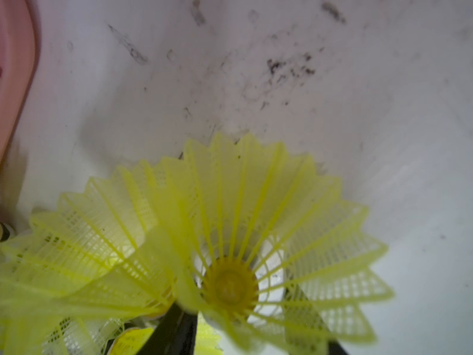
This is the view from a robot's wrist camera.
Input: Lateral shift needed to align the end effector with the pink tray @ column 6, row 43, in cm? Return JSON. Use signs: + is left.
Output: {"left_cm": 10.8}
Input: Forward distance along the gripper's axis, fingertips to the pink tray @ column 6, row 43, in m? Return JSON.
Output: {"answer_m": 0.044}
